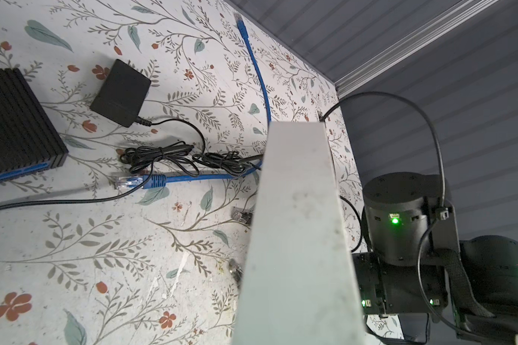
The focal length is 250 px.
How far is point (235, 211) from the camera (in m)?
0.33
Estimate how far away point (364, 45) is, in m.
0.71
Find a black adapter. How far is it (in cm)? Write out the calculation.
Position in the image: (119, 91)
Endpoints: (109, 119), (136, 70)
Apparent size = √((136 - 109)² + (119 - 70)²) = 56 px
Real size ≈ 5.4 cm
Depth = focal length · real size / apparent size = 250 · 5.4 / 56 = 24.1 cm
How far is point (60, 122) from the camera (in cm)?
21.6
